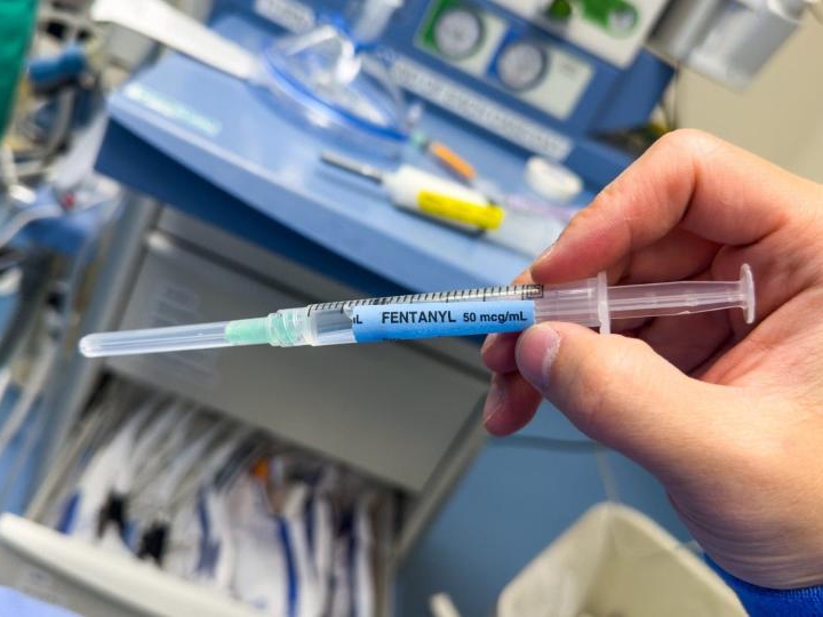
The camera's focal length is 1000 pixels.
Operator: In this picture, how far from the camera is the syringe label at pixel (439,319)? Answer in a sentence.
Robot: By my estimate, the syringe label at pixel (439,319) is 24.1 centimetres from the camera.
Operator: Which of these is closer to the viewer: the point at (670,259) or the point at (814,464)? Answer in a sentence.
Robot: Between the point at (670,259) and the point at (814,464), the one that comes first in depth is the point at (814,464).
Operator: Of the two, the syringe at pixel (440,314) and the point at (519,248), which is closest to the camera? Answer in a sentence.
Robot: Between the syringe at pixel (440,314) and the point at (519,248), the one more in the foreground is the syringe at pixel (440,314).
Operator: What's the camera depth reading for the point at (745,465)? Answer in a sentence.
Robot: Relative to the camera, the point at (745,465) sits at a depth of 21.2 centimetres.
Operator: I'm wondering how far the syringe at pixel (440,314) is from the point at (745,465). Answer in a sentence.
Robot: From the point at (745,465) to the syringe at pixel (440,314) it is 7.7 centimetres.
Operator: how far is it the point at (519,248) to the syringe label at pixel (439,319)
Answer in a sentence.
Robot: A string stretched from the point at (519,248) to the syringe label at pixel (439,319) would measure 12.3 centimetres.
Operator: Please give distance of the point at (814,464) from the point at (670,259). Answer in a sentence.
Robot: From the point at (814,464) to the point at (670,259) it is 8.6 centimetres.
